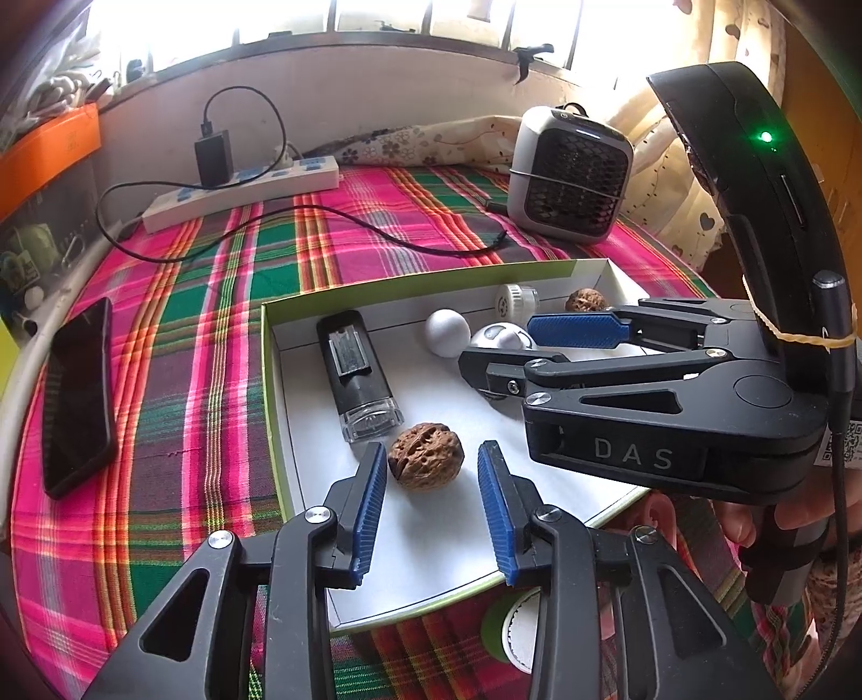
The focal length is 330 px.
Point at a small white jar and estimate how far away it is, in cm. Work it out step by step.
Pixel: (516, 299)
Edge pixels: (495, 300), (537, 308)
Apparent span = √((537 - 495)² + (308 - 300)²) = 43 px
Actual span ≈ 2.6 cm
Depth = focal length · actual span / apparent span = 330 · 2.6 / 43 = 20.0 cm
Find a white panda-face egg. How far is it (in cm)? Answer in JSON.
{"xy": [500, 336], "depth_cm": 16.4}
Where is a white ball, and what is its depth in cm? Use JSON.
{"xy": [446, 331], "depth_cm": 16.7}
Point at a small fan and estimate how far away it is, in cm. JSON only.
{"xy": [570, 172], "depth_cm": 24.9}
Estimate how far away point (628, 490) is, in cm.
13.9
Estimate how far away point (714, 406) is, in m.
0.053
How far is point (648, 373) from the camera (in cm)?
8.2
